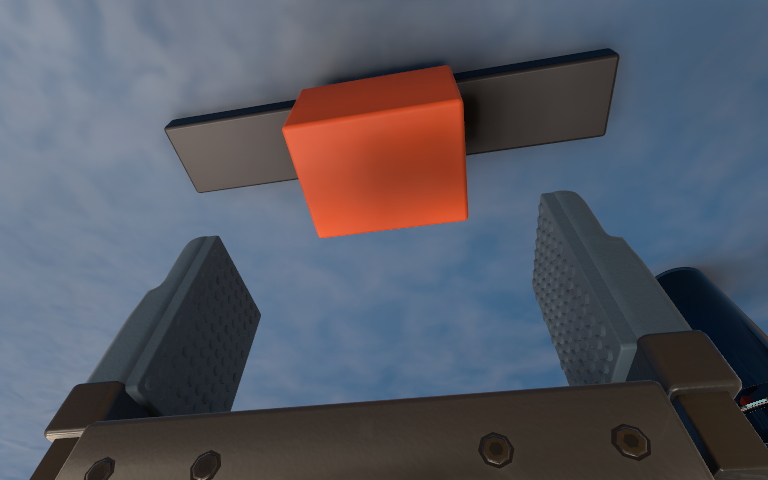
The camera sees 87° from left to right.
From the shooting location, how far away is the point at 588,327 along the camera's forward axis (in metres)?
0.09

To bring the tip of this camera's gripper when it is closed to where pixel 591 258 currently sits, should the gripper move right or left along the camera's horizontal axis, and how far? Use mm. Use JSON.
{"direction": "right", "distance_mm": 47}

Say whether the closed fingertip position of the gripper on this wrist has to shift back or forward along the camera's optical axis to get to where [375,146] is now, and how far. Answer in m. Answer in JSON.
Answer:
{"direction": "forward", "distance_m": 0.030}

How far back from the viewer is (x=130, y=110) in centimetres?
21.2

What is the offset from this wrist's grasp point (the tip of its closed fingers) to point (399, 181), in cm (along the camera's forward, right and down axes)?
(4.0, 0.7, -3.1)

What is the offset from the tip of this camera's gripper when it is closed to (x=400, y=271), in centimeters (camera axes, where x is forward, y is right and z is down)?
(15.0, 1.2, 1.5)

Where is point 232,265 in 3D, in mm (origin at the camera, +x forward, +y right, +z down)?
(131, -49, 8)

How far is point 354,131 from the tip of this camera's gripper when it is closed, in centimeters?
5.6

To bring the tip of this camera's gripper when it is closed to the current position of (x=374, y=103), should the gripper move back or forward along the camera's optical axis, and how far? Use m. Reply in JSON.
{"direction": "forward", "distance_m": 0.029}

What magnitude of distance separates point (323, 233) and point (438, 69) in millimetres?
89

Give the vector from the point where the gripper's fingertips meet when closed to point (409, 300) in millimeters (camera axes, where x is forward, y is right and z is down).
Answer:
(168, 19, 37)

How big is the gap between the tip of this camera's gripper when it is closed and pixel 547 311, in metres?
0.05

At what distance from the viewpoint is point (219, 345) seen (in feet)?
0.39

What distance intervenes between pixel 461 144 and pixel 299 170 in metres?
0.07

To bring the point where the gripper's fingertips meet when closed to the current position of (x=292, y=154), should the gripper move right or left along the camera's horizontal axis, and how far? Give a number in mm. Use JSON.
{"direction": "left", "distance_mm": 36}

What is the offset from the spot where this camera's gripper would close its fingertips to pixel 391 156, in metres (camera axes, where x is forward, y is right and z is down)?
(0.032, 0.003, -0.040)

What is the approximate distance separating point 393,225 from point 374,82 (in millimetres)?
64

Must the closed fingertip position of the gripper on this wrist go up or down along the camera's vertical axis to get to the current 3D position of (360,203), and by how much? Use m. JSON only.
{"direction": "up", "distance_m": 0.023}

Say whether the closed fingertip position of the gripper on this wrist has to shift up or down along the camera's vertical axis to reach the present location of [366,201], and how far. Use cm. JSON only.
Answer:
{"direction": "up", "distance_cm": 2.4}

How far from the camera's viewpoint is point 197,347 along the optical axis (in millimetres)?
106
